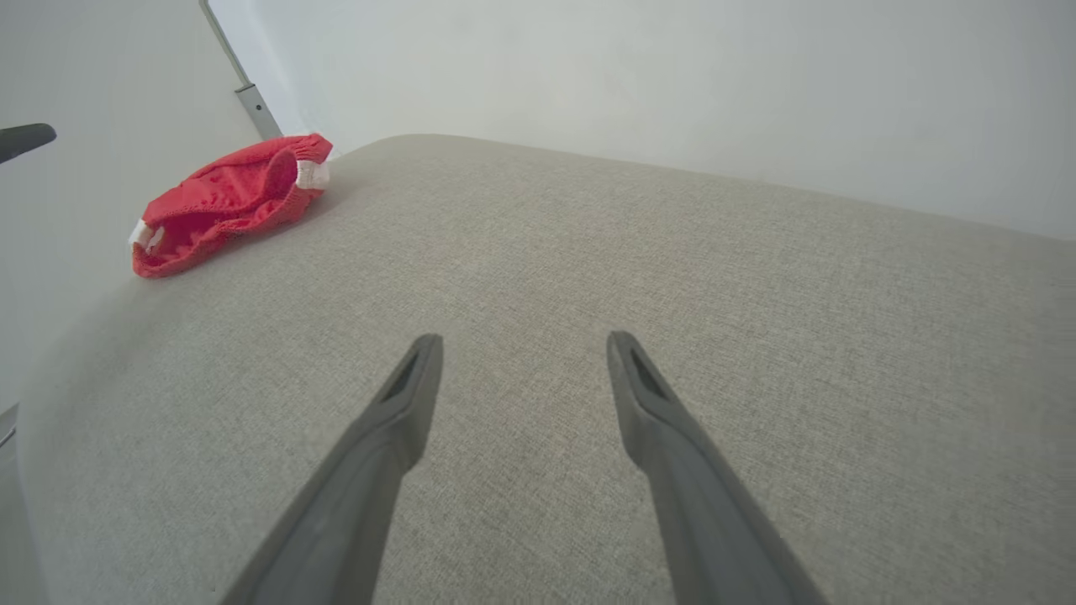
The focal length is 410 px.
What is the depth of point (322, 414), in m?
0.209
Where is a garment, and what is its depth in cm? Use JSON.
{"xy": [227, 198], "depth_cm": 39.3}
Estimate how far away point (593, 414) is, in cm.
17.8
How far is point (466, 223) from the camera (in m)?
0.310
